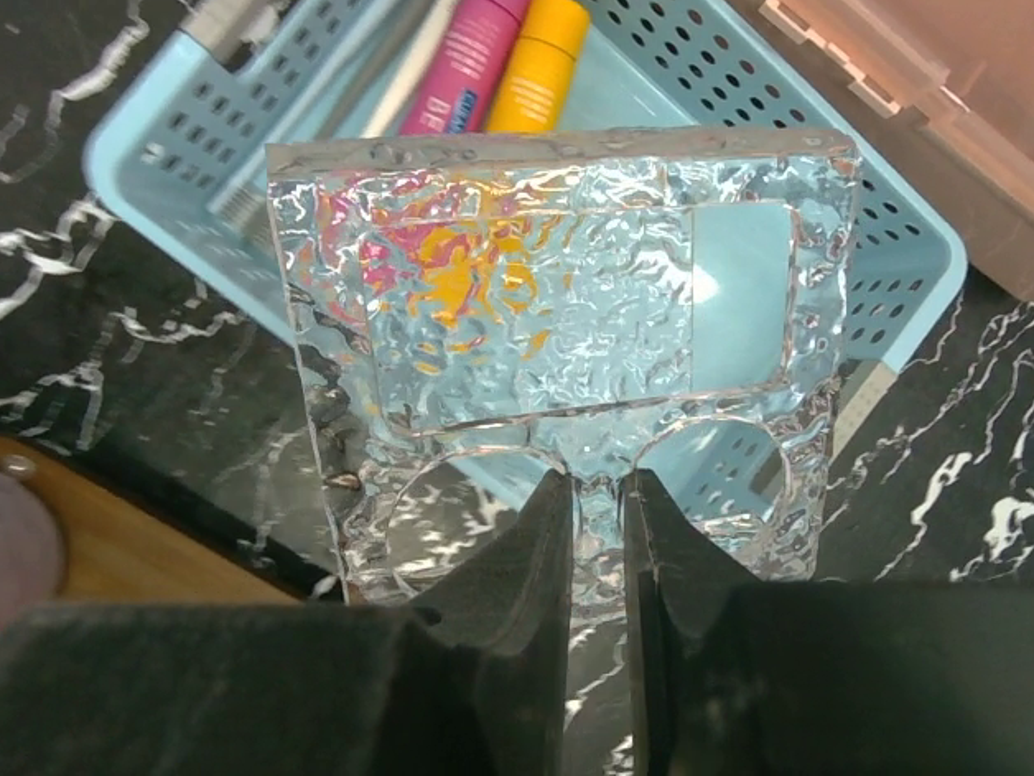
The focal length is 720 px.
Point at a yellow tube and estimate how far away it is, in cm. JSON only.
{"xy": [534, 84], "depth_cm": 32.1}
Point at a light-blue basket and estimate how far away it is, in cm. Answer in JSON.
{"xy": [679, 66], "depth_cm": 33.3}
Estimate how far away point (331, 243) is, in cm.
11.1
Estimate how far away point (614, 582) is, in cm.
14.7
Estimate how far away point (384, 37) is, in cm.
33.1
